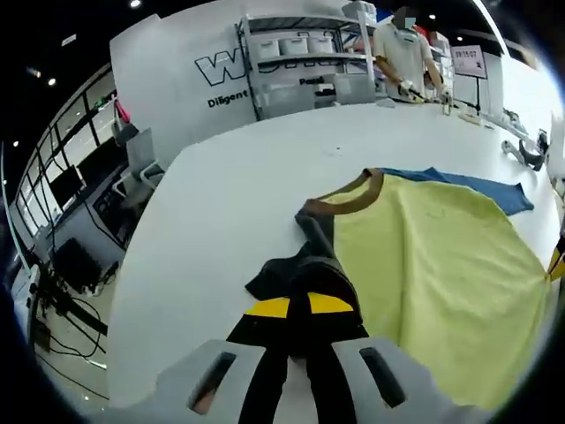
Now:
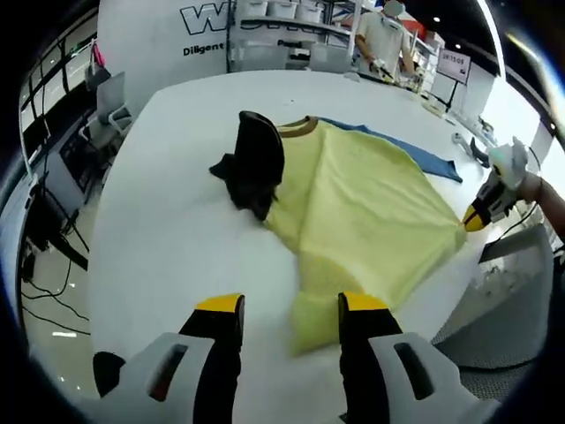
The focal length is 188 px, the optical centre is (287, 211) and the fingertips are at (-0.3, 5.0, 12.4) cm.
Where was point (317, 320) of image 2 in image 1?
out of view
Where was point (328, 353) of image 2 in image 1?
out of view
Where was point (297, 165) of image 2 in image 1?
[374, 265]
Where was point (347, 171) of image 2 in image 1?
[437, 256]
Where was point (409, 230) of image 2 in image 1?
[505, 322]
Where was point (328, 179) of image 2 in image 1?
[423, 284]
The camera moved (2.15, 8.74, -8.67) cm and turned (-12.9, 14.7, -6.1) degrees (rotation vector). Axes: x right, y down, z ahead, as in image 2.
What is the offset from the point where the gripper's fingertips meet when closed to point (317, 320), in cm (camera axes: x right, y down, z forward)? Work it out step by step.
In image 1: out of view, so can't triangulate
Estimated depth ≈ 14.4 cm
Right of the camera ≈ 2.6 cm
Down from the camera ≈ 9.5 cm
From the fingertips = (right, down, depth) - fingertips = (2.6, 9.5, 14.4) - (-0.3, 5.0, 12.4) = (2.9, 4.5, 2.0) cm
If I closed now, would that point be between the fingertips? no
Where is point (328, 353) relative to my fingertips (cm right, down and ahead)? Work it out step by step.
In image 1: out of view, so can't triangulate
Estimated depth ≈ 13.2 cm
Right of the camera ≈ 3.8 cm
Down from the camera ≈ 12.9 cm
From the fingertips = (right, down, depth) - fingertips = (3.8, 12.9, 13.2) - (-0.3, 5.0, 12.4) = (4.1, 7.9, 0.8) cm
If I closed now, would that point be between the fingertips? no
